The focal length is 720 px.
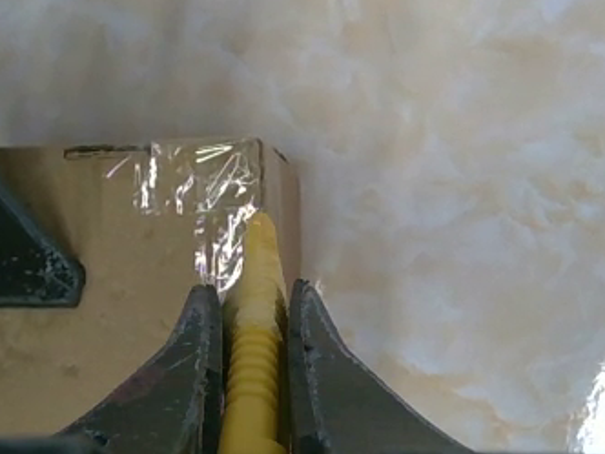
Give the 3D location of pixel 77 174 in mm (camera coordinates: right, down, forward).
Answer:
(-72, -17, 227)

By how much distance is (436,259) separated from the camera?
26.8 centimetres

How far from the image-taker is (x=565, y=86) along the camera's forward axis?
10.48 inches

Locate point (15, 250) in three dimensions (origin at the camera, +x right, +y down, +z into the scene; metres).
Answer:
(-0.087, 0.007, 0.213)

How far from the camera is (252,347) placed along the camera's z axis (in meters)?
0.119

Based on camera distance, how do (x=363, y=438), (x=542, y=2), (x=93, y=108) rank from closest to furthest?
(x=363, y=438) → (x=542, y=2) → (x=93, y=108)

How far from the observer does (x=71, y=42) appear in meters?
0.295

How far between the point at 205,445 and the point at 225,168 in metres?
0.142

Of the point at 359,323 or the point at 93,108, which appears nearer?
the point at 359,323

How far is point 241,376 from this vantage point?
11.1 centimetres

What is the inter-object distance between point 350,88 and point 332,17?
0.030 meters

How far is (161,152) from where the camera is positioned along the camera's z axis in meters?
0.223

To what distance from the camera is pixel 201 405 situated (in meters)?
0.089

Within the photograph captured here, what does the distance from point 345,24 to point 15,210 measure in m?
0.144

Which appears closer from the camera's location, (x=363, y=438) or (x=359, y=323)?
(x=363, y=438)

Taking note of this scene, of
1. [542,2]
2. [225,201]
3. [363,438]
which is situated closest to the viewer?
[363,438]

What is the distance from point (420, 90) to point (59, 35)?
152mm

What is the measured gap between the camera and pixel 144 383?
0.095m

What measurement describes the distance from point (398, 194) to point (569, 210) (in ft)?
0.204

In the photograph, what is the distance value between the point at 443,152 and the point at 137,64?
129mm

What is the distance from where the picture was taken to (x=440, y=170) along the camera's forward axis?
0.887ft

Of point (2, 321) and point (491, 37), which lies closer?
point (2, 321)

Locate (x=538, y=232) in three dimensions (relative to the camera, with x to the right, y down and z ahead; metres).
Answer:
(0.086, 0.002, 0.264)
